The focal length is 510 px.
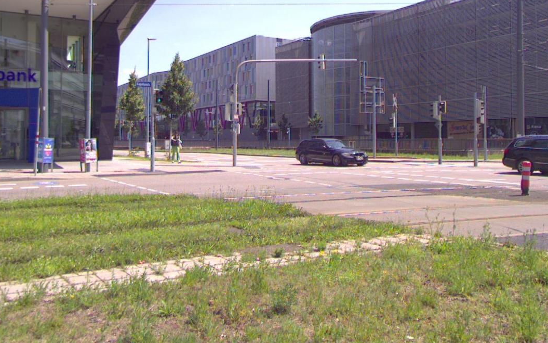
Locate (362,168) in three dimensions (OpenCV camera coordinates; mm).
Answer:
(3640, -161, 21778)

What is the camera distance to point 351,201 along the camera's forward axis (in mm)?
11128

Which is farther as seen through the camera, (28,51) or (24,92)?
(28,51)

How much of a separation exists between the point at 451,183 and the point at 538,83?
60641 millimetres

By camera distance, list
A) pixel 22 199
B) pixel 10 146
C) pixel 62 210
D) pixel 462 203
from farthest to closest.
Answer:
pixel 10 146 > pixel 462 203 > pixel 22 199 > pixel 62 210

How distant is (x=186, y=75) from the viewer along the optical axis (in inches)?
1340

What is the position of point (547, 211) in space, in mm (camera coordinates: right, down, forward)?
(4951, 676, 9800)

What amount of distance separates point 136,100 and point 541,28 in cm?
5325

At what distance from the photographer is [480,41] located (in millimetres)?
79176

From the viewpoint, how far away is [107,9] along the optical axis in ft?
94.5

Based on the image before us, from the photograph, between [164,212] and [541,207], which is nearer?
[164,212]

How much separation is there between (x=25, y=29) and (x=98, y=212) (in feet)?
84.2

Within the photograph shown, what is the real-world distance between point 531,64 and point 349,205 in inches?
2665

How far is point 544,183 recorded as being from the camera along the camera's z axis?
630 inches

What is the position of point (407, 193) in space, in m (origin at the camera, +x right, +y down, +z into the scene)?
(3.22, 0.49, 12.83)

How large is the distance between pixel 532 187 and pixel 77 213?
39.4 ft

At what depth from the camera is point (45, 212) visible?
26.9 ft

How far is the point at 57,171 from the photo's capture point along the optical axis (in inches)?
693

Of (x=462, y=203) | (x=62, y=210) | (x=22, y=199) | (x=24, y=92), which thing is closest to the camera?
(x=62, y=210)

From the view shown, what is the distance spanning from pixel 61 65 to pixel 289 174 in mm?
18555

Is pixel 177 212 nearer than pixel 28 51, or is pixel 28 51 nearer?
pixel 177 212

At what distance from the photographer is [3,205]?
967cm

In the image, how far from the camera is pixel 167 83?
3300 centimetres
